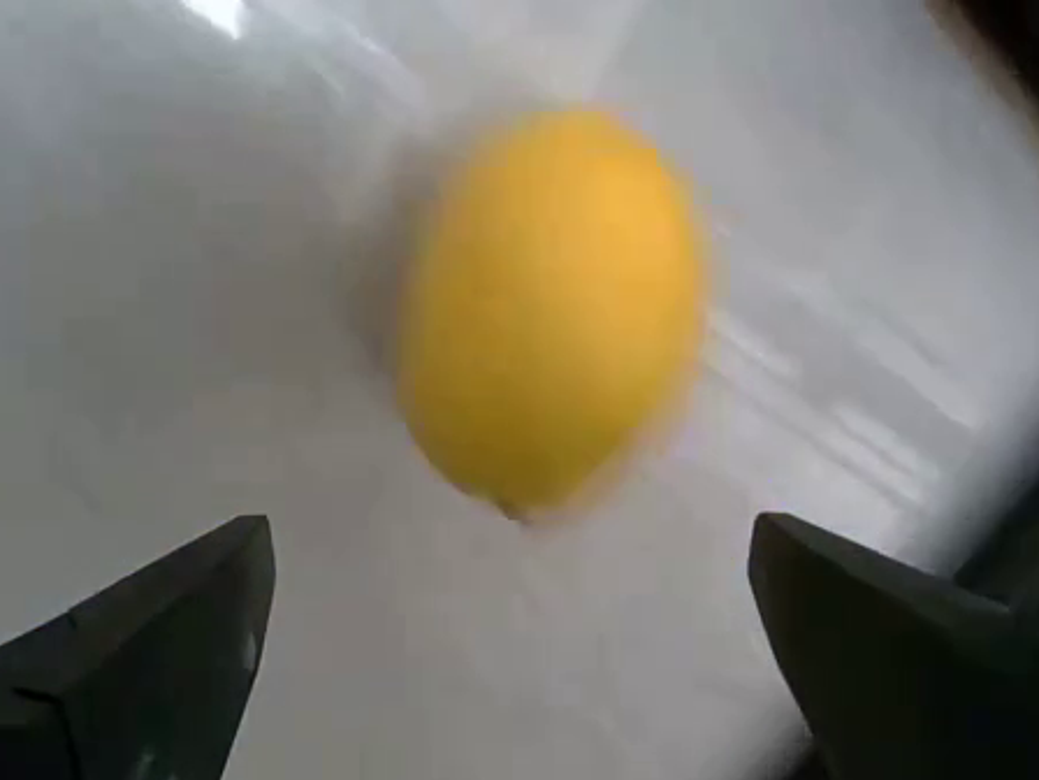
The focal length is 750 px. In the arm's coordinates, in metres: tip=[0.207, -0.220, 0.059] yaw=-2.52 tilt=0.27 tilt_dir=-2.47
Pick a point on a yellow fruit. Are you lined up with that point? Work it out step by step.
Yellow fruit: pixel (550, 340)
Where the gripper would land: (410, 418)
Offset right in the image ≈ 0.009 m
Offset up in the image ≈ 0.028 m
Image right, in the arm's axes = (cos(yaw), sin(yaw)) = (cos(-2.52), sin(-2.52)) = (-0.813, -0.582)
Image up, in the arm's axes = (-sin(yaw), cos(yaw)) = (0.582, -0.813)
Move = offset right × image right + offset up × image up = 0.009 × (-0.813, -0.582) + 0.028 × (0.582, -0.813) = (0.009, -0.028) m
Goal = tip + move = (0.207, -0.220) + (0.009, -0.028) = (0.216, -0.248) m
Length of the move = √(0.009² + (-0.028)²) = 0.029 m
Lined up (within 0.02 m)? 0.029 ≥ 0.02, so no
